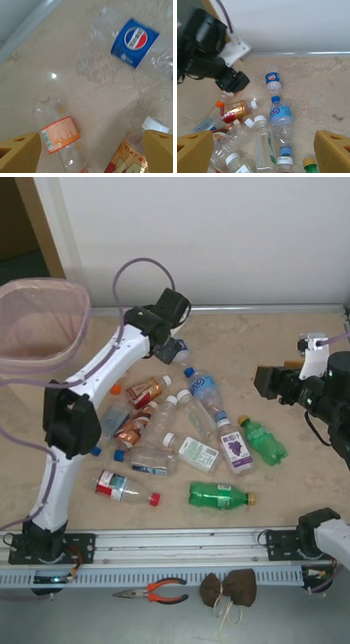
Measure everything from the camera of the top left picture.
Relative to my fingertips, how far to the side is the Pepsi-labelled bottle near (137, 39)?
Taken left-right from the claw, the Pepsi-labelled bottle near (137, 39) is located 56 millimeters right.
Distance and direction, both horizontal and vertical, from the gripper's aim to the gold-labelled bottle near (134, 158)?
To point right at the gold-labelled bottle near (134, 158), I need to shift 53 millimeters right and 82 millimeters down.
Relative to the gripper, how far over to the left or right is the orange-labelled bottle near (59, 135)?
I need to move sideways to line up with the orange-labelled bottle near (59, 135), and the move is 50 millimeters left.
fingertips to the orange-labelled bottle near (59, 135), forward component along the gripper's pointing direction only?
The approach depth from the fingertips to the orange-labelled bottle near (59, 135) is about 96 millimeters.
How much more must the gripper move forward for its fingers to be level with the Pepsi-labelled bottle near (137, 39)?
The approach-axis offset between the TCP and the Pepsi-labelled bottle near (137, 39) is 106 millimeters.
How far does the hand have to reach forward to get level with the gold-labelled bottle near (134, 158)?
Depth-wise, along the approach, the gold-labelled bottle near (134, 158) lies in front of the fingers by 44 millimeters.
